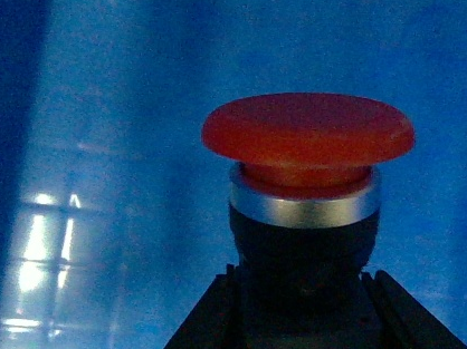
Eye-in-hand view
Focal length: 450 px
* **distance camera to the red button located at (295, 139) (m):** 0.07
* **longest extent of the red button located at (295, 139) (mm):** 37
